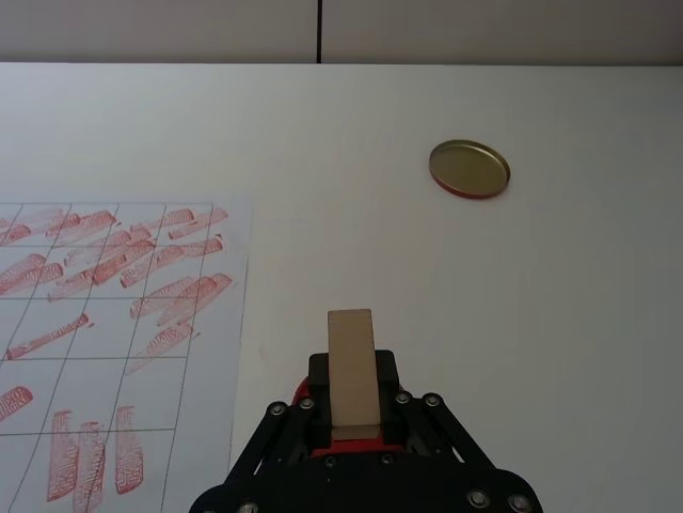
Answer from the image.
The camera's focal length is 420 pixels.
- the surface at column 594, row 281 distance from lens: 12 inches.
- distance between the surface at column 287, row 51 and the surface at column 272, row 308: 11 inches.
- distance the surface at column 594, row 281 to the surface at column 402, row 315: 6 inches.
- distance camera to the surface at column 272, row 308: 10 inches.
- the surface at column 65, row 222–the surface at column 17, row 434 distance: 6 inches.
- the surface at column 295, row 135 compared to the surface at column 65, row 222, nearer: The surface at column 65, row 222.
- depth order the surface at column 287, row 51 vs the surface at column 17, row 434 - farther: The surface at column 287, row 51.
